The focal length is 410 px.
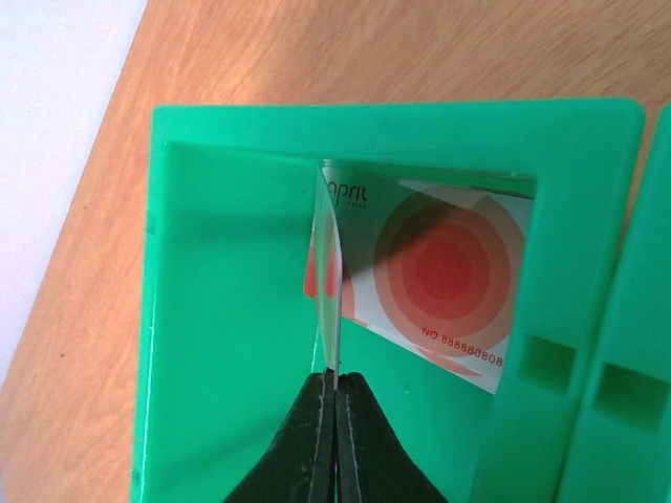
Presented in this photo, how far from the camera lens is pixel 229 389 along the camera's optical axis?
0.154 meters

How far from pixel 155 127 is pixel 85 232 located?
1.014 ft

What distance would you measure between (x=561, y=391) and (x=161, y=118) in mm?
116

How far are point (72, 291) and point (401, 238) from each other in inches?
15.15

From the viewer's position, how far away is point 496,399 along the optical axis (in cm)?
6.0

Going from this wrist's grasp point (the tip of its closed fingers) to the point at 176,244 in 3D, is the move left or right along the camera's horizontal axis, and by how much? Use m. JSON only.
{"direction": "left", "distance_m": 0.048}

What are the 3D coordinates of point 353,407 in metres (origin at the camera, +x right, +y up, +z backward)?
(0.004, -0.029, -0.074)

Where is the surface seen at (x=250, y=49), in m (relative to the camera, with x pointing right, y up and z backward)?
(-0.043, 0.103, -0.213)

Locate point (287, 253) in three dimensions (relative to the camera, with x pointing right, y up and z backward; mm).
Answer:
(-17, -2, -162)

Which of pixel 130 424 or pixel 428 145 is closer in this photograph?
pixel 428 145

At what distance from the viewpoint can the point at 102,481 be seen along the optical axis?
14.63 inches

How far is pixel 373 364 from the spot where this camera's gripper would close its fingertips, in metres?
0.074

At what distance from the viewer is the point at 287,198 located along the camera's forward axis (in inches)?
6.15

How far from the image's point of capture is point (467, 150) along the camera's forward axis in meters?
0.061

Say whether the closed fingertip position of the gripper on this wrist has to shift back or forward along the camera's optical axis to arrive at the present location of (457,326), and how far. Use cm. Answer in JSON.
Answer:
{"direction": "forward", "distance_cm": 3.3}

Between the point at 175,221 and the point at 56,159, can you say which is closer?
the point at 175,221

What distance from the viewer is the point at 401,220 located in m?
0.139

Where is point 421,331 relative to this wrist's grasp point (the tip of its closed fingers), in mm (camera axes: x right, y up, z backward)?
(29, 6, -42)

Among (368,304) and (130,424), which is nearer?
(368,304)

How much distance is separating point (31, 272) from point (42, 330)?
72mm

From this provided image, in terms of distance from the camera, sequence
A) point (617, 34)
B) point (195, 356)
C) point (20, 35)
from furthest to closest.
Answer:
point (20, 35) → point (195, 356) → point (617, 34)

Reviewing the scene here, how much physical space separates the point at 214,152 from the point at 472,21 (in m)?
0.096

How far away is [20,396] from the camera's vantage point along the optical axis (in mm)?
552

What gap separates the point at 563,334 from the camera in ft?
0.172

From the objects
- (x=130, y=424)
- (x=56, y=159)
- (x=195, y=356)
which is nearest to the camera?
(x=195, y=356)

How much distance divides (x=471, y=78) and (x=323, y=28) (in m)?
0.077

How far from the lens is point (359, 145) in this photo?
0.074 meters
